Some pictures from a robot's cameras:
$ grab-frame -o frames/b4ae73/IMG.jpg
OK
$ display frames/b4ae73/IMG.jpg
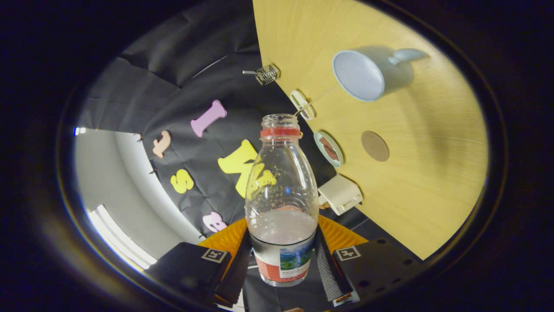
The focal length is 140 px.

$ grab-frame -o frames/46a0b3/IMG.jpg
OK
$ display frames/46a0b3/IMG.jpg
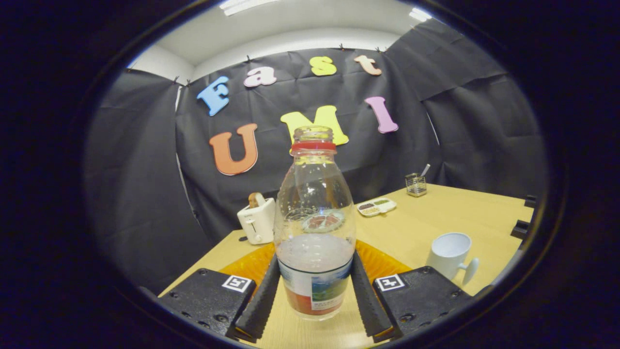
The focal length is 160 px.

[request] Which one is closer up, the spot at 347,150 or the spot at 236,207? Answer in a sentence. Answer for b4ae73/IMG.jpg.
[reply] The closer one is the spot at 347,150.
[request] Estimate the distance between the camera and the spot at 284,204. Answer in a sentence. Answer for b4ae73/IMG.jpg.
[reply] Its depth is about 91mm.
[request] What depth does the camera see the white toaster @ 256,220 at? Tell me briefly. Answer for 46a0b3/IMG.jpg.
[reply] About 540mm.
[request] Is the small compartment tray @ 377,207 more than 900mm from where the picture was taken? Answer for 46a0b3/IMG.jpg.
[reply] no
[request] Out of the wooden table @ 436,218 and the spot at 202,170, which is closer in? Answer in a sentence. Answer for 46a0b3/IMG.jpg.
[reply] The wooden table @ 436,218 is closer to the camera.
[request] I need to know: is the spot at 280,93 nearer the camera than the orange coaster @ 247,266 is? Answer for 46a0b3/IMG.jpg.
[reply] no
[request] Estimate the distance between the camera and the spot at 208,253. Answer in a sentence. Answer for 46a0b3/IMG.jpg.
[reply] I'd estimate 478mm.
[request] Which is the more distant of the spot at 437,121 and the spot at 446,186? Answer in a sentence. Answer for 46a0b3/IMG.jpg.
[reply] The spot at 437,121 is more distant.
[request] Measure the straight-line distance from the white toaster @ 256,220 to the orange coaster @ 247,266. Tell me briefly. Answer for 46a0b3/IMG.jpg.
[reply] Straight line: 489mm.
